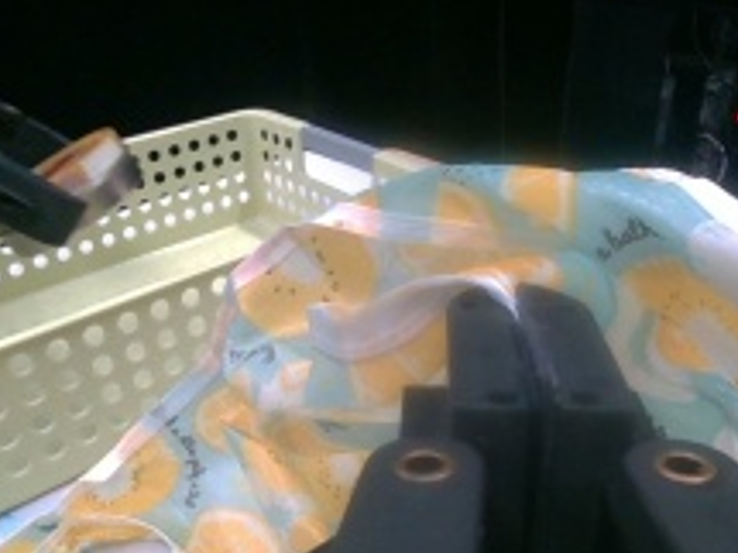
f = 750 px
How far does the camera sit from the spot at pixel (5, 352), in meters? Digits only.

0.31

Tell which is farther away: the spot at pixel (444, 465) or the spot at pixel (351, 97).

spot at pixel (351, 97)

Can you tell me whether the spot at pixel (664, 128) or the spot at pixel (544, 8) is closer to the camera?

spot at pixel (544, 8)

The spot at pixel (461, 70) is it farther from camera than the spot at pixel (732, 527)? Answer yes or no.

Yes.

